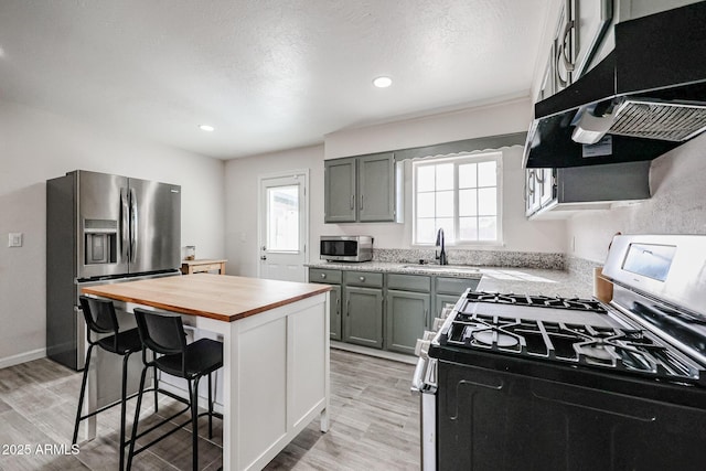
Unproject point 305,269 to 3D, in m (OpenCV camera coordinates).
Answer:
(-0.71, 0.50, 4.52)

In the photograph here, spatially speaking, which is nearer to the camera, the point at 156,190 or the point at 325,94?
the point at 325,94

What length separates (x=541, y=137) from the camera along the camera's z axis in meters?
1.16

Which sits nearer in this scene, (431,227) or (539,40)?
(539,40)

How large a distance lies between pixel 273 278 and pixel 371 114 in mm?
2817

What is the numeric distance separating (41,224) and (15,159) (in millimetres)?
665

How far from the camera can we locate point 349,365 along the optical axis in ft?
9.85

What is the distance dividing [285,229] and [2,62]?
3159 mm

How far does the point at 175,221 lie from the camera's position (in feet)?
12.1

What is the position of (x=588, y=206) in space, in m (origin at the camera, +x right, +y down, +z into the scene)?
(1.23, -0.15, 1.60)

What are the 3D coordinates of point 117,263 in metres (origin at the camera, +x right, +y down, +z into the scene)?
(-2.38, 0.28, 3.10)

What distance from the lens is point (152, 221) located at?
3436mm

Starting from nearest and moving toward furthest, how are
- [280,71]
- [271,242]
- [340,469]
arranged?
[340,469]
[280,71]
[271,242]

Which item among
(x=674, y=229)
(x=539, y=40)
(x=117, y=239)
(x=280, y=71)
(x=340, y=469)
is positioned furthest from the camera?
(x=117, y=239)

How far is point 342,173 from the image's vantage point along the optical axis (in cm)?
377

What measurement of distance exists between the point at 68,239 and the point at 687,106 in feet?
13.6

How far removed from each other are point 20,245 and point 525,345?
4412 mm

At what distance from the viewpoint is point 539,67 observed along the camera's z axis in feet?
7.44

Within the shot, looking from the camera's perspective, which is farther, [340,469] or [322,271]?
[322,271]

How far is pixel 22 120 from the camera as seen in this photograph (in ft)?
10.1

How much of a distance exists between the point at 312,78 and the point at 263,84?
452 mm

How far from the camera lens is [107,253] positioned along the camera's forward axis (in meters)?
3.06

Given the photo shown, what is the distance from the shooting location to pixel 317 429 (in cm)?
201
